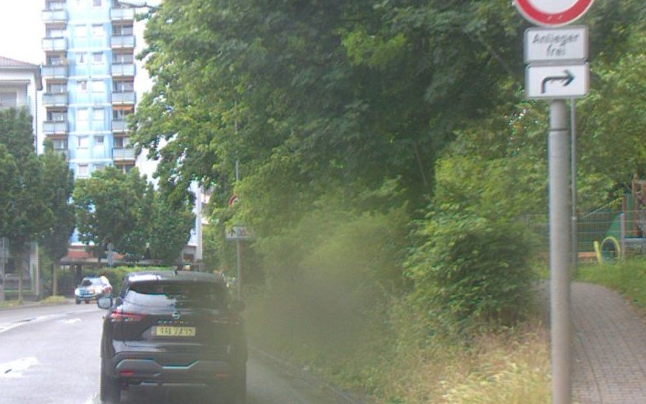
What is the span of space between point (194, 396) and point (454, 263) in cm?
350

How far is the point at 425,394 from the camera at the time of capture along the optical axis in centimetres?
1408

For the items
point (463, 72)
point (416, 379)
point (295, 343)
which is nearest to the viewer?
point (416, 379)

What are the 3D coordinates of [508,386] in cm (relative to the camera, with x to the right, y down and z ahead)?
(159, 151, 1172)

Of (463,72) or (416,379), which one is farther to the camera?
(463,72)

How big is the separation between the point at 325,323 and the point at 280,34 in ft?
18.3

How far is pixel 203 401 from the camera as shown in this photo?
1613cm

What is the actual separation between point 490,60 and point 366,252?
369 cm

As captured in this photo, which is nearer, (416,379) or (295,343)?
(416,379)

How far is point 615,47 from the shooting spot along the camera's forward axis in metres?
18.3

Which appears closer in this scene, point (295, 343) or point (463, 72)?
point (463, 72)

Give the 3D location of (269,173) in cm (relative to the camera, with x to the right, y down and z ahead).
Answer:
(-137, -68, 3455)

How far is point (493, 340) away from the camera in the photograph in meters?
13.9

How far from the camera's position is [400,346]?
15.6 m

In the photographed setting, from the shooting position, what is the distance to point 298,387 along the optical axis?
19.4 metres

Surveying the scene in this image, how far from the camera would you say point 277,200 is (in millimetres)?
35355

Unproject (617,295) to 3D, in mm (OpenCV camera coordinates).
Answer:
(4254, 1296, 19894)

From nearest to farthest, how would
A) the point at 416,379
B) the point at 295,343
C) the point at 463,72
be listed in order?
the point at 416,379 → the point at 463,72 → the point at 295,343

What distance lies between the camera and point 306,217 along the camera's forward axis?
31512mm

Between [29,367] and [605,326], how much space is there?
421 inches

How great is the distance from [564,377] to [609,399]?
72cm

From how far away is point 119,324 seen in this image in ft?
51.7

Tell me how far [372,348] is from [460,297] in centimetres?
411
